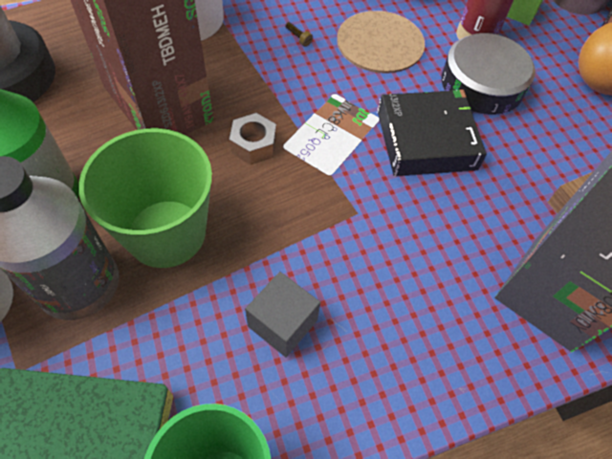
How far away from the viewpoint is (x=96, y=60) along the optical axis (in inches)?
18.79

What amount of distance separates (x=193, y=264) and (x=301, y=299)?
0.10 meters

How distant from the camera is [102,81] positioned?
0.51 m

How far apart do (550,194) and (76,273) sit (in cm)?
39.8

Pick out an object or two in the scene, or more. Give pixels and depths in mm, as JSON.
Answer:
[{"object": "nut", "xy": [251, 130], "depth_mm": 486}, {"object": "bolt", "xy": [300, 34], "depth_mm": 552}, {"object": "box", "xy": [430, 133], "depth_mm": 472}, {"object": "cube", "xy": [282, 314], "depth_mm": 366}]

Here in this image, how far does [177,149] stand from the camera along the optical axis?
0.40 meters

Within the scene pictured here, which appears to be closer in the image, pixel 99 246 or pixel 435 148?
pixel 99 246

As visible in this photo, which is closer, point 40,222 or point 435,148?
point 40,222

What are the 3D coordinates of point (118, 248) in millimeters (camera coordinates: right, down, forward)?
(-153, 15, 428)

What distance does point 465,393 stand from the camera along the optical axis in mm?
381

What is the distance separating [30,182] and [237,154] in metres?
0.20

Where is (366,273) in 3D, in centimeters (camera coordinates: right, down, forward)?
(4.9, 3.5, 42.7)

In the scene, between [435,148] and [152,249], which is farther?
[435,148]

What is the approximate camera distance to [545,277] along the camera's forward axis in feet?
1.19

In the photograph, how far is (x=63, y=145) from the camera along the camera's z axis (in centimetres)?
47.8

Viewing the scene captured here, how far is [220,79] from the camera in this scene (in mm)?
529

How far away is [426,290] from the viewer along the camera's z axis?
0.42 metres

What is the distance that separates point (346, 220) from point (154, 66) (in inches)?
7.80
